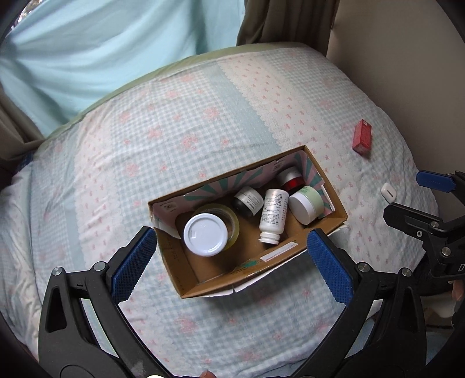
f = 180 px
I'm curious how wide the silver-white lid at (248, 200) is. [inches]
Roughly 1.4 inches.
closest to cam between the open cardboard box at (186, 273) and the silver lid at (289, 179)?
The open cardboard box sits closer.
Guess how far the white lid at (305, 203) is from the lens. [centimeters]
I'd say 30.8 centimeters.
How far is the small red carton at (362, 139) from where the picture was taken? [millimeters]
About 389 millimeters.
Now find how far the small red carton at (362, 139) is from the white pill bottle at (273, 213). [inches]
About 13.2 inches apart.
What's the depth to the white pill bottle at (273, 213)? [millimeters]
I'd say 323 millimeters.
